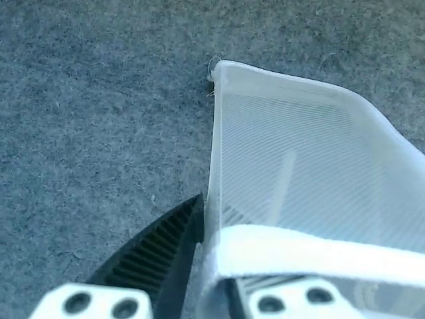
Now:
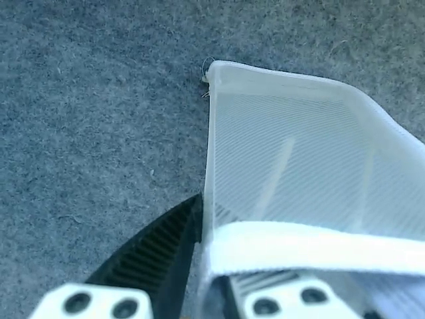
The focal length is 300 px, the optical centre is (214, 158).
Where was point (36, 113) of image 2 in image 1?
[35, 148]
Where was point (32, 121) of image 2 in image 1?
[31, 156]
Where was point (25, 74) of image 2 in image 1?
[25, 111]
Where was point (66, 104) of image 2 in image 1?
[64, 136]
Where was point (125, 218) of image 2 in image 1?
hidden
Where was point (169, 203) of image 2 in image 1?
hidden
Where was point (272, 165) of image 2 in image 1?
[276, 178]
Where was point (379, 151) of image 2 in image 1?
[384, 156]
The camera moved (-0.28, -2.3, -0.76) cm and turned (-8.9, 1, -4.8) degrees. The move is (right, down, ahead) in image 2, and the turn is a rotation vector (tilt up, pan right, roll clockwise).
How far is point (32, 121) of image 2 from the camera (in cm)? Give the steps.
Same point in image 1: (31, 156)
Lens distortion: small
With the camera's turn undone = (31, 156) rotated by (8.9, -1, 4.8) degrees = (23, 93)
Parallax in y = 93 - 121 = -28 px
Pixels from centre = 93 - 158 = -65 px
Depth = (focal length * move down - pixels from centre * move ahead) / parallax = (300 * (-2.3) - (-65) * (-0.76)) / (-28) = (-690 - 49.4) / (-28) = -739.4 / (-28) = 26.4 cm
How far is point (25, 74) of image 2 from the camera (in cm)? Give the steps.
Same point in image 1: (25, 111)
Lens distortion: small
With the camera's turn undone = (25, 111) rotated by (8.9, -1, 4.8) degrees = (16, 44)
Parallax in y = 44 - 74 = -30 px
Pixels from centre = 44 - 158 = -114 px
Depth = (focal length * move down - pixels from centre * move ahead) / parallax = (300 * (-2.3) - (-114) * (-0.76)) / (-30) = (-690 - 86.64) / (-30) = -776.64 / (-30) = 25.9 cm
